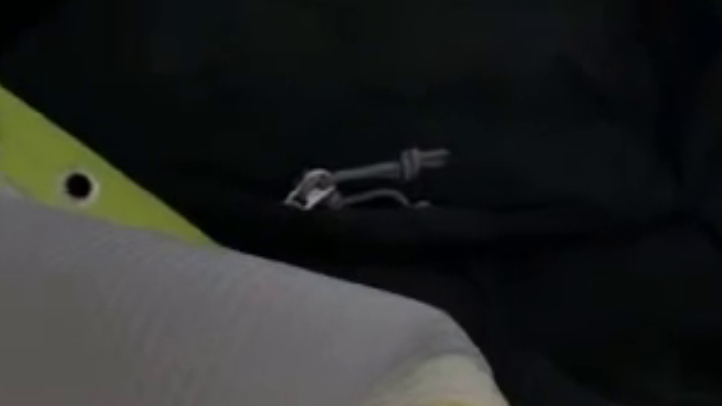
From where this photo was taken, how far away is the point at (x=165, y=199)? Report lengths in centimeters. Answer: about 28.6 centimeters
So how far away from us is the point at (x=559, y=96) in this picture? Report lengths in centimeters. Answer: about 38.0 centimeters
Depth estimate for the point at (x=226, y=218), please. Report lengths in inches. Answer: about 11.4 inches
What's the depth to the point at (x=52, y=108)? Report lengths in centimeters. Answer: about 28.5 centimeters
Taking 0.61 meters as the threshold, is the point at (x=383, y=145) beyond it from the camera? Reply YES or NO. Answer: NO
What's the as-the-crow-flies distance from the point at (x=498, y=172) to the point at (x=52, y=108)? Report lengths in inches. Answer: about 6.9 inches
